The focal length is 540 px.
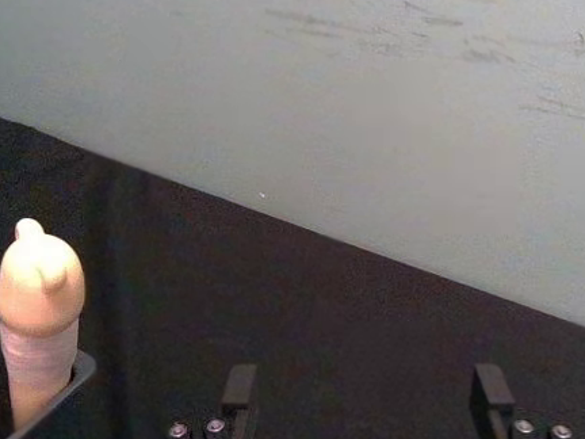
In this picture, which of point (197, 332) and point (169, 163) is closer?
point (197, 332)

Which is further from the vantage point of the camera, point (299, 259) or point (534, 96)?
point (299, 259)

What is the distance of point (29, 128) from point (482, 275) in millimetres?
431

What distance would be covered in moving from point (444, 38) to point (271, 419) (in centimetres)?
24.9

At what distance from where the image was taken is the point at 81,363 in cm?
14.1

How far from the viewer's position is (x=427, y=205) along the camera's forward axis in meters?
0.386

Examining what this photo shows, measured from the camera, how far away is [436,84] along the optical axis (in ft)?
1.129

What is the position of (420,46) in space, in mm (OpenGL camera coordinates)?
(83, 112, -338)

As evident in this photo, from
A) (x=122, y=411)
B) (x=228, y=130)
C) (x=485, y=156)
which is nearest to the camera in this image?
(x=122, y=411)

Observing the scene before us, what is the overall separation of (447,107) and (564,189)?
0.308 feet

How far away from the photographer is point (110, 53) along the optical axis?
17.82 inches

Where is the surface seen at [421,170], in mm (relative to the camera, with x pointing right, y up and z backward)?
(93, 35, -375)

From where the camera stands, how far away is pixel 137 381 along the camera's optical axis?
0.975 ft

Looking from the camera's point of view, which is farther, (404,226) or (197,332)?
(404,226)

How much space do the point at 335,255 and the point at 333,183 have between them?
5.6cm

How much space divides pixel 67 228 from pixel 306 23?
0.734ft

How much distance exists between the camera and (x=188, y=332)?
327 mm

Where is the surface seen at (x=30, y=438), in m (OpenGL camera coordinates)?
(-0.059, -0.049, -0.126)

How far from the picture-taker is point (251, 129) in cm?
42.5

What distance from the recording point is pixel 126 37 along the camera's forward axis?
43.8cm

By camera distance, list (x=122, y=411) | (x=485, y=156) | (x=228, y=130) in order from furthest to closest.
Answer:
(x=228, y=130) → (x=485, y=156) → (x=122, y=411)

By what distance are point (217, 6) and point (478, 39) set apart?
0.188 m

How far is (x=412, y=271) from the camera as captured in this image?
0.393 meters
